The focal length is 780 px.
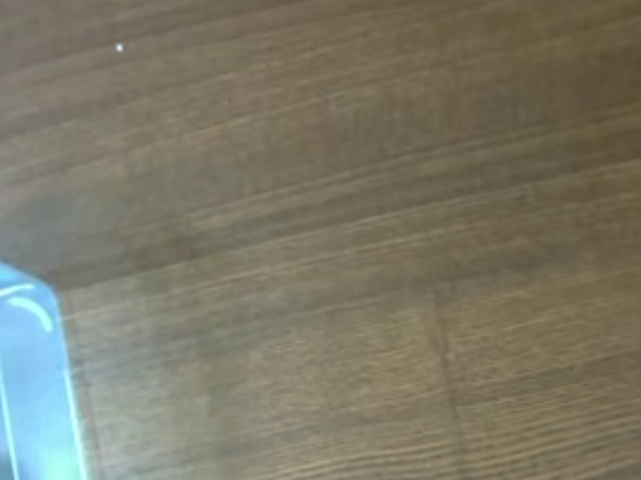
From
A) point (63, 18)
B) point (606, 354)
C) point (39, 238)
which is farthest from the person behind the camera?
point (63, 18)

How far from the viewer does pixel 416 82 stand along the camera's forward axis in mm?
401

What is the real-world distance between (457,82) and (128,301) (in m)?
0.20

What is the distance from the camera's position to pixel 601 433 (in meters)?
0.33

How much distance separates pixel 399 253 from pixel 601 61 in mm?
139

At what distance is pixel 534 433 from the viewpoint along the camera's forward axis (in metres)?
0.34

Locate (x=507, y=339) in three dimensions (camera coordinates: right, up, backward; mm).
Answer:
(88, -46, -353)

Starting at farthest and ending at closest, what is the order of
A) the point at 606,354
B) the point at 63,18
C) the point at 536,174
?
the point at 63,18, the point at 536,174, the point at 606,354

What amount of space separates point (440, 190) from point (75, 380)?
203 mm

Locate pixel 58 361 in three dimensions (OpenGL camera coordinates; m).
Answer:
(-0.129, -0.061, -0.401)

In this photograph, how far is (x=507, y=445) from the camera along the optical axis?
0.34m

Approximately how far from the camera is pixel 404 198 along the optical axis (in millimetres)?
385

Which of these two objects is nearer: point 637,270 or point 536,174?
point 637,270

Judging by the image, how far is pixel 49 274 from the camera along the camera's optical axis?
41.7 centimetres

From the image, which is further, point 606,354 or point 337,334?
point 337,334

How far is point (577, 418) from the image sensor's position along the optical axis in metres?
0.34

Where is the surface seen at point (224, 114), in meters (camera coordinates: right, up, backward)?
(-0.048, 0.064, -0.421)

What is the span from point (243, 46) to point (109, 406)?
0.20 meters

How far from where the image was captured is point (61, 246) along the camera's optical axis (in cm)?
42.0

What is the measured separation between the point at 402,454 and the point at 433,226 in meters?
0.11

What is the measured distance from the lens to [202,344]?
0.39 metres

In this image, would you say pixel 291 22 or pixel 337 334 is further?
pixel 291 22
